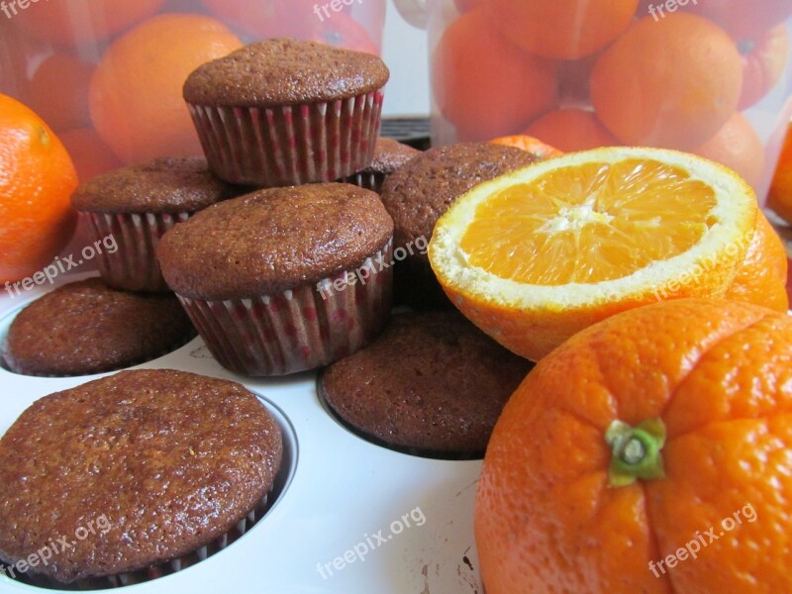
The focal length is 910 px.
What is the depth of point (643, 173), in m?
0.26
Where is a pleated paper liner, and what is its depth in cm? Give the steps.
Pixel: (299, 322)
Edges: (208, 346), (390, 296)
Size in pixels = sqrt((390 - 208)**2 + (346 - 296)**2) = 189 px
Actual size ~ 5.9 cm
Distance from the camera = focal length * actual size / size in pixels = 910 * 5.9 / 189 = 28.4 cm
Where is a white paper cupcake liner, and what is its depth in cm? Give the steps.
Pixel: (289, 140)
Edges: (202, 146), (378, 132)
Size in pixels = sqrt((378 - 202)**2 + (146 - 132)**2) = 177 px
Actual size ~ 6.2 cm
Distance from the camera = focal length * actual size / size in pixels = 910 * 6.2 / 177 = 31.9 cm
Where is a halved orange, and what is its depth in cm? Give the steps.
Pixel: (589, 242)
Edges: (438, 274), (755, 203)
Size in pixels = sqrt((755 - 438)**2 + (274 - 203)**2) = 325 px
Actual size ~ 8.8 cm
Distance from the camera = focal length * actual size / size in pixels = 910 * 8.8 / 325 = 24.6 cm
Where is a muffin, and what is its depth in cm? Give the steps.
Pixel: (285, 276)
Edges: (174, 290), (390, 260)
Size in pixels = sqrt((390 - 174)**2 + (290 - 260)**2) = 218 px
Actual size ~ 6.7 cm
Distance from the camera = focal length * actual size / size in pixels = 910 * 6.7 / 218 = 28.0 cm
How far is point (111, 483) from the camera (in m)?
0.23
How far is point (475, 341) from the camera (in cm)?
28.5
